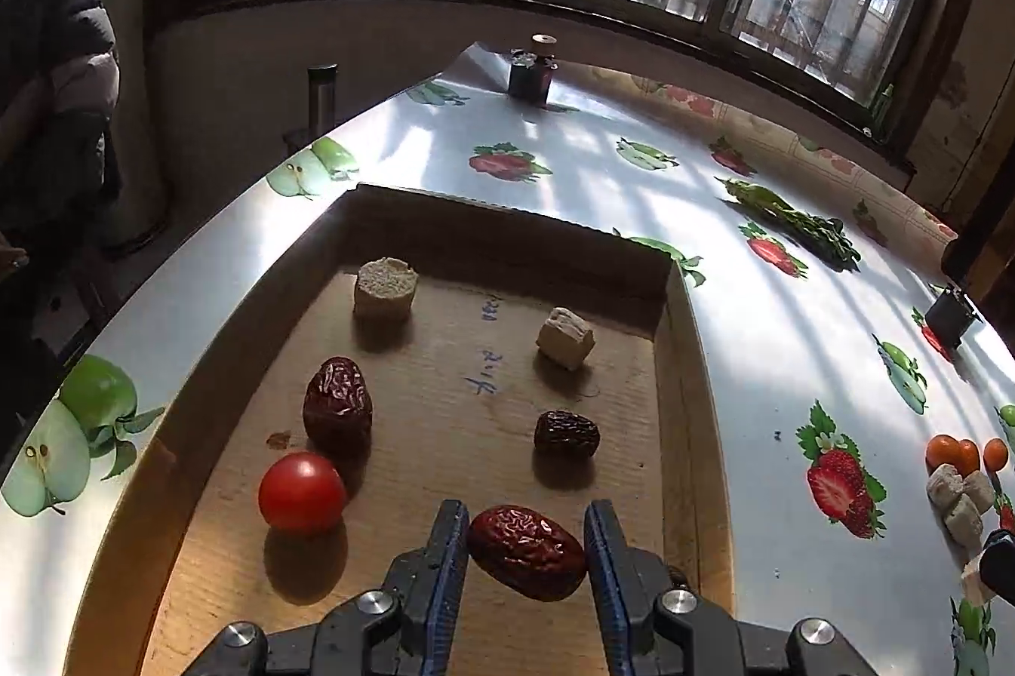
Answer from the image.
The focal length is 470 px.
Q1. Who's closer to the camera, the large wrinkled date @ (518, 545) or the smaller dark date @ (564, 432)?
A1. large wrinkled date

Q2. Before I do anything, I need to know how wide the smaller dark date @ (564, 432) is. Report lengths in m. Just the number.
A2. 0.019

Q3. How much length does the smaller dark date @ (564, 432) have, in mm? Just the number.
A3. 28

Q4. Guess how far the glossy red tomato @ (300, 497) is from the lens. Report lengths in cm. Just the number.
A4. 13.9

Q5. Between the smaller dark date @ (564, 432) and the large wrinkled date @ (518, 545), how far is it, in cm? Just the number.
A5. 7.7

